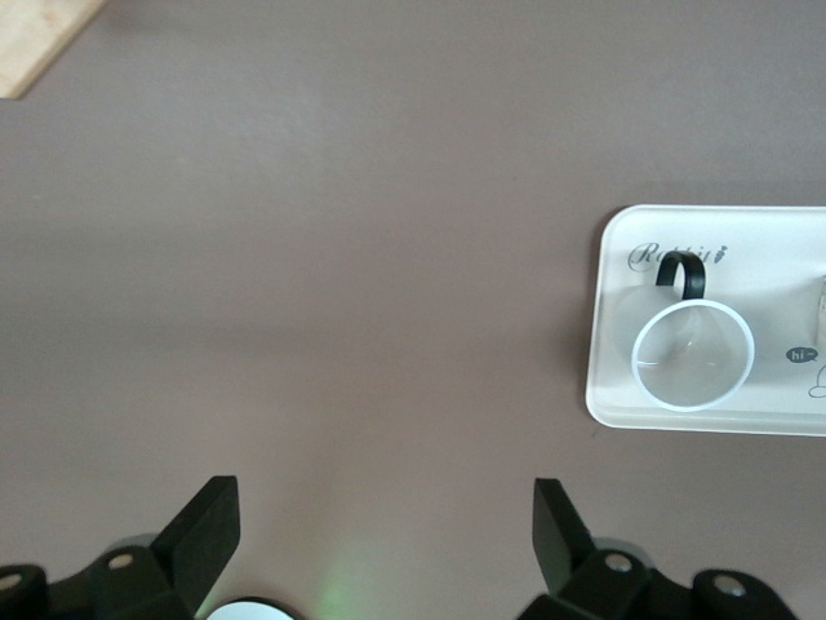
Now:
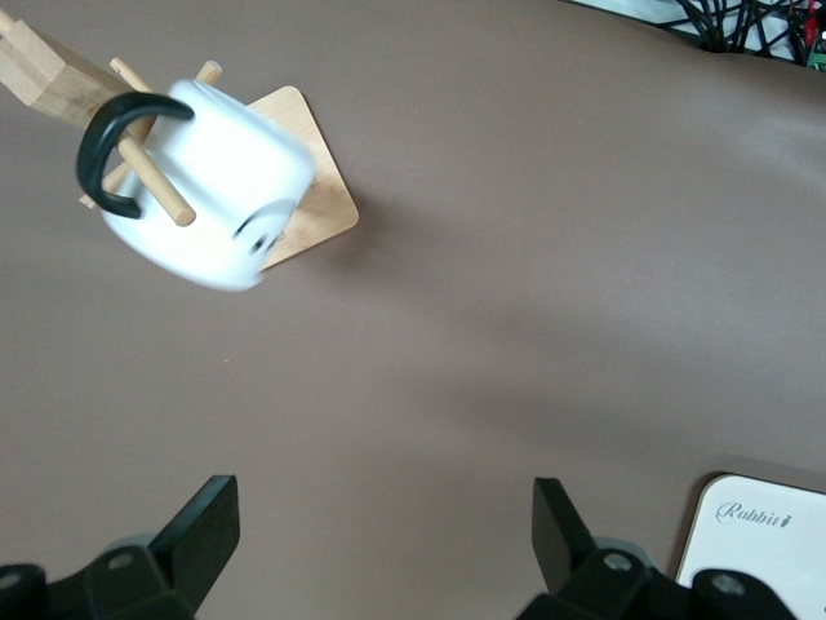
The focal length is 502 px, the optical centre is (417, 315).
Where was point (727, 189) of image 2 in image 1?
out of view
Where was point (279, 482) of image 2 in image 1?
[131, 318]
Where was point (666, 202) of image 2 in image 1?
out of view
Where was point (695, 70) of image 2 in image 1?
out of view
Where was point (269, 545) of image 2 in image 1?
[143, 387]
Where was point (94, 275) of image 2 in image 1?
out of view
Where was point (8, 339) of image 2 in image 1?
out of view
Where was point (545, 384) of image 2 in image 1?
[380, 141]
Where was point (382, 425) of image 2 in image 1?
[213, 232]
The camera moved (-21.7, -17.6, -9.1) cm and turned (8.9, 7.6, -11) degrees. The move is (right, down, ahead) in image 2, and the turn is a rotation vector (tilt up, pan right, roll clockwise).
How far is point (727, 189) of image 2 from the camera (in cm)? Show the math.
In image 1: out of view, so can't triangulate
Estimated depth ≈ 54.5 cm
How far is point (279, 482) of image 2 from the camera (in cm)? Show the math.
In image 1: (131, 318)
Lens distortion: small
Corrected for the turn = (131, 318) rotated by (-8.9, -7.6, 11) degrees = (31, 333)
Shift in x = 31 - 279 = -248 px
Pixels from centre = 31 - 417 = -386 px
Depth = (focal length * move right - pixels from centre * move ahead) / shift = (502 * (-21.7) - (-386) * (-9.1)) / (-248) = (-10893.4 - 3512.6) / (-248) = -14406 / (-248) = 58.1 cm
